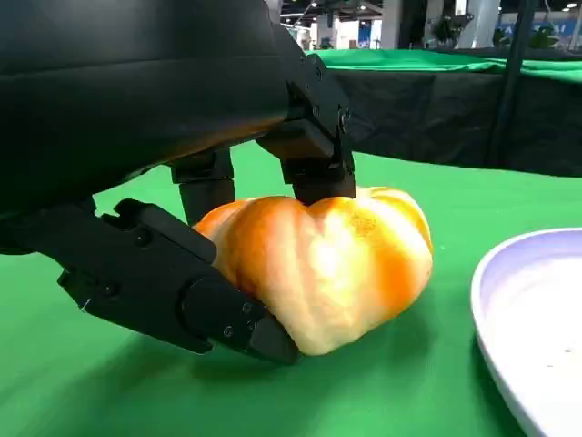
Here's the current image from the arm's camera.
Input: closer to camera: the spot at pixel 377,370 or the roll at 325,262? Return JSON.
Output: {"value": "roll at 325,262"}
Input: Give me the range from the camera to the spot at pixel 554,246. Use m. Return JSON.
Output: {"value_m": 0.18}
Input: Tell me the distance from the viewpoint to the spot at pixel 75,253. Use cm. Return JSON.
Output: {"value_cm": 7}
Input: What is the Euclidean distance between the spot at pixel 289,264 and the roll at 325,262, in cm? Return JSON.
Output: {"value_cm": 1}
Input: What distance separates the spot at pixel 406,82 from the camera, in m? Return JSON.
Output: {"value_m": 0.70}
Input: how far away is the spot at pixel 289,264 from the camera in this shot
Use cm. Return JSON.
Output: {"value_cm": 11}
